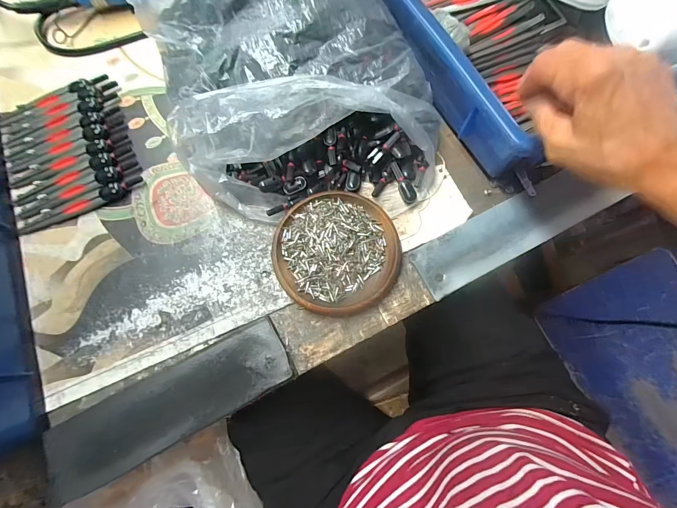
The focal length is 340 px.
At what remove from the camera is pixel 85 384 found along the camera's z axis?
296mm

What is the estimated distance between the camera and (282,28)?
31.1 centimetres

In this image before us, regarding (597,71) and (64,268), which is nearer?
(597,71)

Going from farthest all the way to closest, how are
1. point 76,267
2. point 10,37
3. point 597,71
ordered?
point 10,37 > point 76,267 > point 597,71

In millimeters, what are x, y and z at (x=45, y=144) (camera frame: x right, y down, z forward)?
(-306, -115, 354)

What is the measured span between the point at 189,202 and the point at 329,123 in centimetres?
16.2

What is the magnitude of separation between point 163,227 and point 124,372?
0.452ft

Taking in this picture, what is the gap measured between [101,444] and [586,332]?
36.75 inches

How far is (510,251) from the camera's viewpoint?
31.8 centimetres

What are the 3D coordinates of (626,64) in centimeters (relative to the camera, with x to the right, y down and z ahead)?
(15.9, -10.4, 18.7)

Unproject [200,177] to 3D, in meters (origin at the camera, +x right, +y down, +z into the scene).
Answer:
(-0.126, -0.069, 0.309)

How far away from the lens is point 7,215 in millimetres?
333

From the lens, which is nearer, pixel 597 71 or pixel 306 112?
pixel 597 71

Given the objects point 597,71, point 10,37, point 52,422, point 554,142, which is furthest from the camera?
point 10,37

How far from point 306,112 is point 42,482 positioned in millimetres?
378

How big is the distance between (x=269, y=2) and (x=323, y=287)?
272 millimetres

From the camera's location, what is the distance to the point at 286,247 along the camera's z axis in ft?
1.031

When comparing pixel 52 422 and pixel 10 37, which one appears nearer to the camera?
pixel 52 422

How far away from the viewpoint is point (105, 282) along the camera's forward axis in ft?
1.057

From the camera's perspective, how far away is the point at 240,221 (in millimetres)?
337

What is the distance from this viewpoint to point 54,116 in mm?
359

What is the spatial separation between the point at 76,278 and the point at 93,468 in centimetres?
16.5

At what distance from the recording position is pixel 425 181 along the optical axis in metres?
0.337
